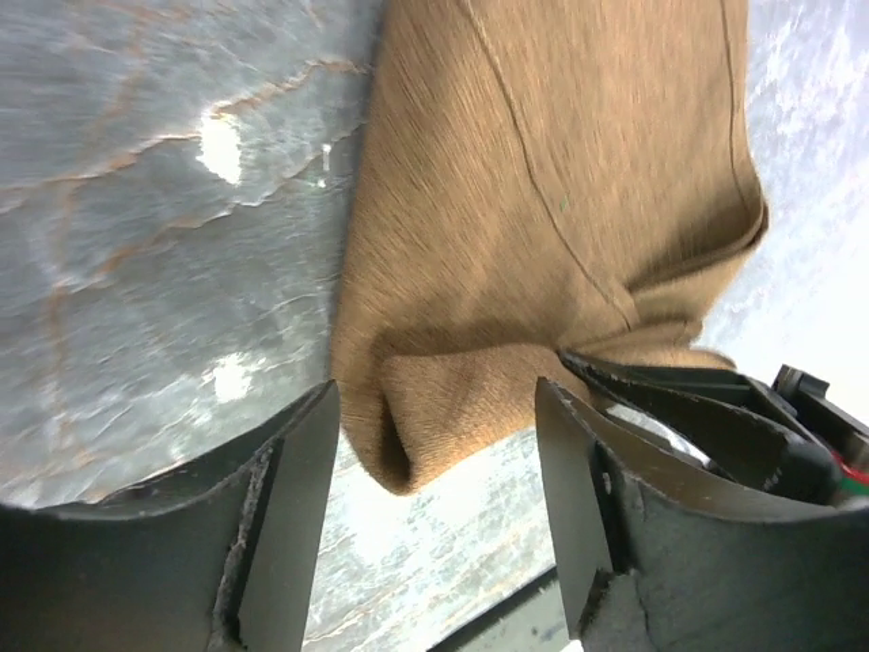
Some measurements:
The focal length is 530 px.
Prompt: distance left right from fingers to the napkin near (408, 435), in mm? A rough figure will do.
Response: left: 9

